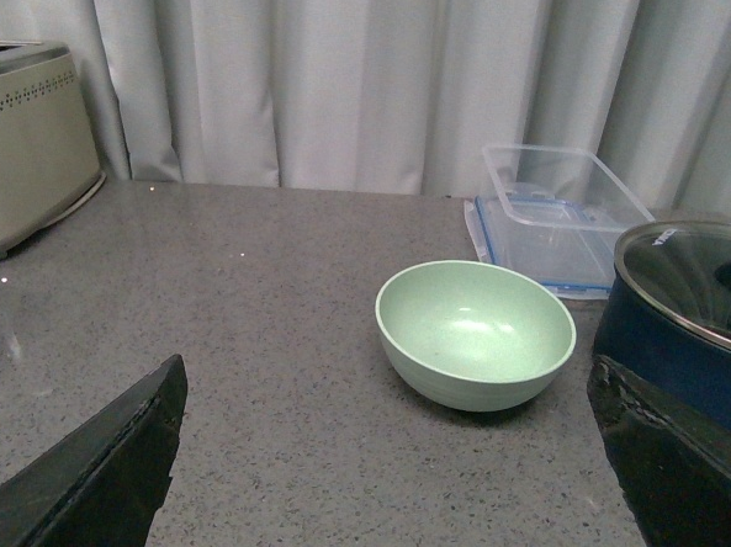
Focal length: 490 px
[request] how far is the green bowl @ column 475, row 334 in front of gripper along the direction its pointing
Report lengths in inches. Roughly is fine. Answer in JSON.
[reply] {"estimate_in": 9}
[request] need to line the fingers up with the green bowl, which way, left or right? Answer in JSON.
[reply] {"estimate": "right"}
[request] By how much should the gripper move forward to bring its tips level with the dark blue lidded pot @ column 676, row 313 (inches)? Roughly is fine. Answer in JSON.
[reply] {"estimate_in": 6}
